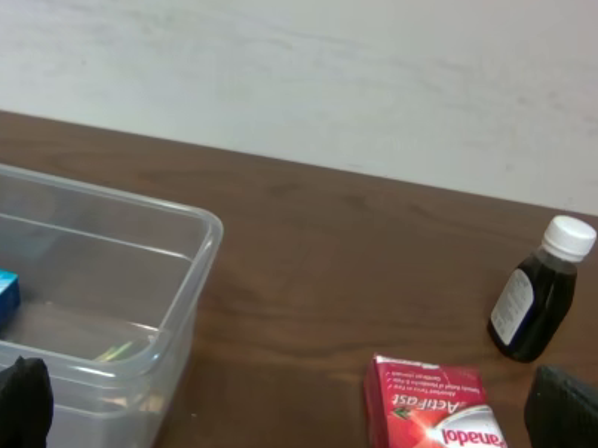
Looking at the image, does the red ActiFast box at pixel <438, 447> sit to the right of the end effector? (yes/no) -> Yes.
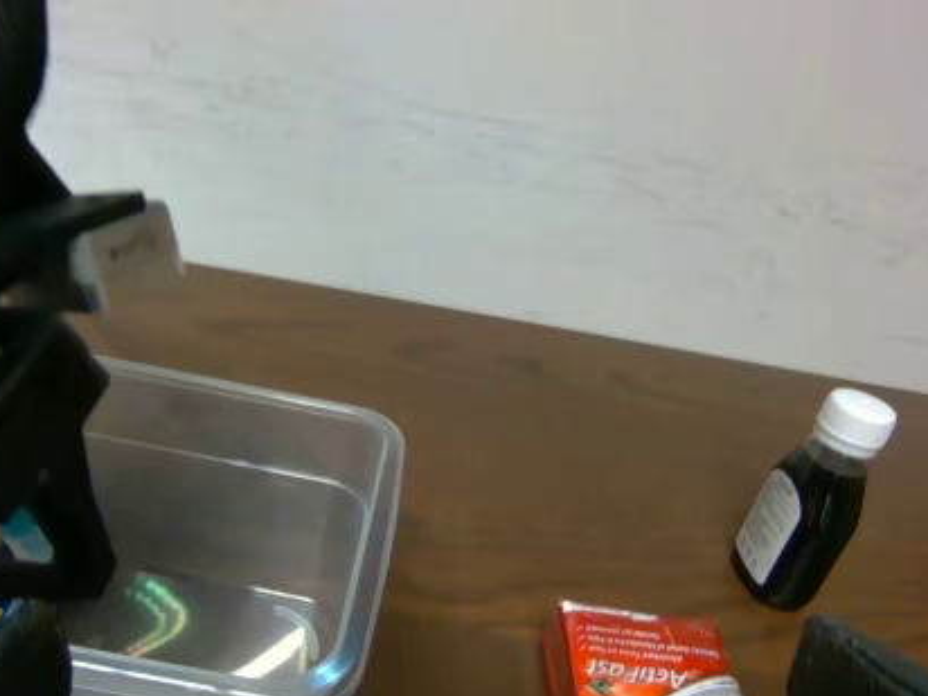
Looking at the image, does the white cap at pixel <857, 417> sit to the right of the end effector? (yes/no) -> Yes.
